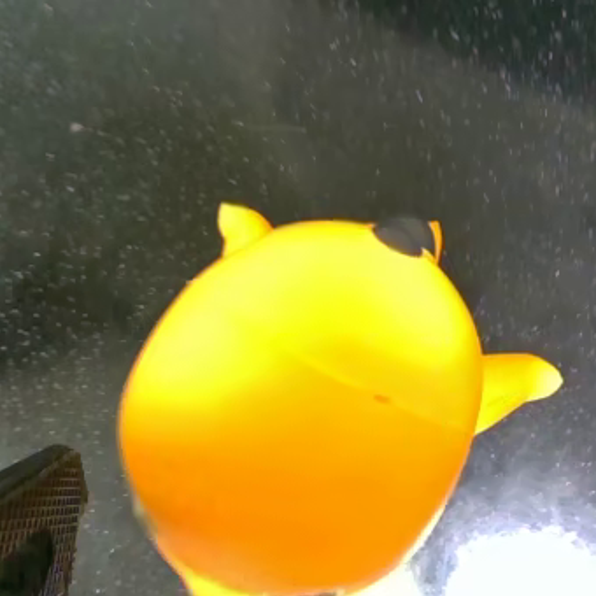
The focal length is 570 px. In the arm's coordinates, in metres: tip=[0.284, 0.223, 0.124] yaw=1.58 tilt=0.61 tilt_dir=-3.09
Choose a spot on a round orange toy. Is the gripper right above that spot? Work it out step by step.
Round orange toy: at (300, 421)
Going straight down, the gripper lands at: (322, 526)
Error right in the image ≈ -0.002 m
Error up in the image ≈ 0.019 m
Image right, in the arm's axes = (cos(yaw), sin(yaw)) = (cos(1.58), sin(1.58)) = (-0.009, 1.000)
Image up, in the arm's axes = (-sin(yaw), cos(yaw)) = (-1.000, -0.009)
Move = error right × image right + error up × image up = -0.002 × (-0.009, 1.000) + 0.019 × (-1.000, -0.009) = (-0.019, -0.002) m
Target = tip + move = (0.284, 0.223) + (-0.019, -0.002) = (0.265, 0.221) m
Distance to move = √((-0.019)² + (-0.002)²) = 0.019 m
Lined up (within 0.02 m)? 0.019 < 0.02, so yes
